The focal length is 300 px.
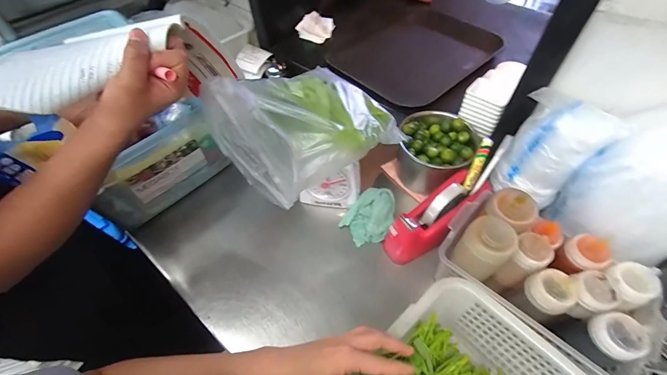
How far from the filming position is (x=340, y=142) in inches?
17.27

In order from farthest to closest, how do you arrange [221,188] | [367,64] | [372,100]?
[367,64], [221,188], [372,100]

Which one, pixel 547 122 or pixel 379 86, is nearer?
pixel 547 122

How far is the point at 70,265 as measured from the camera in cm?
72.0

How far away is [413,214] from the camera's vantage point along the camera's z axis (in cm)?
55.8

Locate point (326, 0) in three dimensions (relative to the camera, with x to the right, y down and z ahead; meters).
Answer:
(-0.024, -0.605, 0.982)

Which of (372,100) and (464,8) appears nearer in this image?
(372,100)

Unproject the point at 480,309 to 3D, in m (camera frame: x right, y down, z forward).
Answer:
(0.206, 0.171, 0.426)

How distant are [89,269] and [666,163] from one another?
1.084 metres

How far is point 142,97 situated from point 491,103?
0.588 meters

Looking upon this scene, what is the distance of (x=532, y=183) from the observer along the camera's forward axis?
1.557 ft

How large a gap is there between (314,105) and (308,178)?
4.93 inches

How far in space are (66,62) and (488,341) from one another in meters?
0.645

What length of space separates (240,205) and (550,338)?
2.203ft

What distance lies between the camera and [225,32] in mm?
887

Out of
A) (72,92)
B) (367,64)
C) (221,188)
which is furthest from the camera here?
(367,64)

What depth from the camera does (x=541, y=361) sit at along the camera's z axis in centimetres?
39.0

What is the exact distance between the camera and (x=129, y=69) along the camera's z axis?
32.5 centimetres

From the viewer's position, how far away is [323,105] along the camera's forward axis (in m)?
0.473

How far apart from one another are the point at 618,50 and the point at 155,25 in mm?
596

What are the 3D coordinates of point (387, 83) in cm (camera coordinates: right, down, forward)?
(15.9, -30.7, 89.3)

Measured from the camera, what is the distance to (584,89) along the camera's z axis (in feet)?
1.510

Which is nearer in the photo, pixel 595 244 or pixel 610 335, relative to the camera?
pixel 610 335
